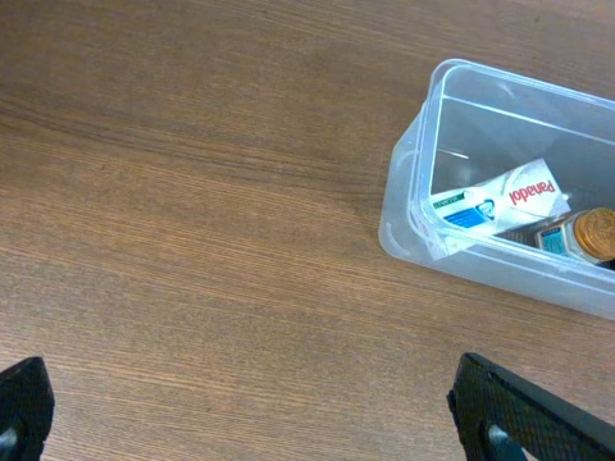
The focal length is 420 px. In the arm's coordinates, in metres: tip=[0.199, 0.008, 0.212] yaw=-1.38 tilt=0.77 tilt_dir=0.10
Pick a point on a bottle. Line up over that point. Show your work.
Bottle: pixel (590, 237)
Going straight down, the gripper lands at: (224, 369)
Offset right in the picture: about 0.271 m
Offset up in the picture: about 0.097 m
Picture right, in the arm's axes = (cos(yaw), sin(yaw)) = (cos(-1.38), sin(-1.38)) = (0.190, -0.982)
Picture up, in the arm's axes = (-sin(yaw), cos(yaw)) = (0.982, 0.190)
Move = offset right * picture right + offset up * picture up = 0.271 * (0.190, -0.982) + 0.097 * (0.982, 0.190) = (0.147, -0.248) m
Target = tip + move = (0.199, 0.008) + (0.147, -0.248) = (0.346, -0.240) m
Length of the move = sqrt(0.147^2 + (-0.248)^2) = 0.288 m
Lined up before the move (within 0.02 m)? 0.288 >= 0.02, so no
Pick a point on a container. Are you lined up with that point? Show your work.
Container: pixel (499, 121)
Going straight down, the gripper lands at: (224, 369)
Offset right in the picture: about 0.207 m
Offset up in the picture: about 0.188 m
Picture right, in the arm's axes = (cos(yaw), sin(yaw)) = (cos(-1.38), sin(-1.38)) = (0.190, -0.982)
Picture up, in the arm's axes = (-sin(yaw), cos(yaw)) = (0.982, 0.190)
Move = offset right * picture right + offset up * picture up = 0.207 * (0.190, -0.982) + 0.188 * (0.982, 0.190) = (0.224, -0.168) m
Target = tip + move = (0.199, 0.008) + (0.224, -0.168) = (0.423, -0.160) m
Length of the move = sqrt(0.224^2 + (-0.168)^2) = 0.280 m
Lined up (within 0.02 m)? 0.280 >= 0.02, so no
